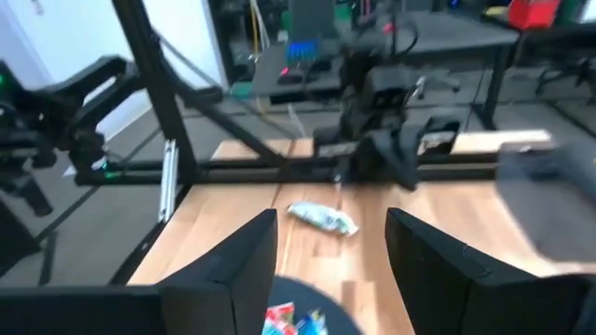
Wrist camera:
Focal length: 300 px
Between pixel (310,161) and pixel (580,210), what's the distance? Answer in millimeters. 458 mm
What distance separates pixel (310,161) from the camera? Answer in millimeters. 641 mm
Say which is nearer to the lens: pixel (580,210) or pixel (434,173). Pixel (580,210)
